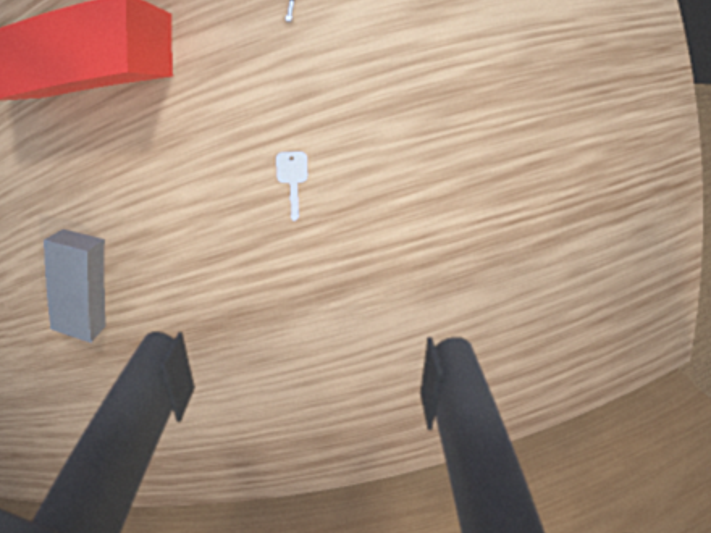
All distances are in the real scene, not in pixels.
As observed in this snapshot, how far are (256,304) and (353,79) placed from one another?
19.0 cm

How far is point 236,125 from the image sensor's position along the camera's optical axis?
28.6cm

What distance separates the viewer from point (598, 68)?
27.9 cm

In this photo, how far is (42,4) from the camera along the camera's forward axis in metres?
0.234

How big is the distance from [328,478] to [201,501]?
0.164 meters

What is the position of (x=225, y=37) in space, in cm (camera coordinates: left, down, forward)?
(9.2, -16.0, 26.2)

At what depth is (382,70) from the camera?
0.277 meters

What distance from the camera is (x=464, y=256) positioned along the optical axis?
1.093 feet

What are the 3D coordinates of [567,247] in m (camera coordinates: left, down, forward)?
(-0.182, -0.013, 0.336)

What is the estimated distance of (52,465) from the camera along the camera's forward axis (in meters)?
0.423

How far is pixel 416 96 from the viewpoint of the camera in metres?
0.285

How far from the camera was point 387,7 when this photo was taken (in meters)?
0.260

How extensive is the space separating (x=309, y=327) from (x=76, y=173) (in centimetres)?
23.3
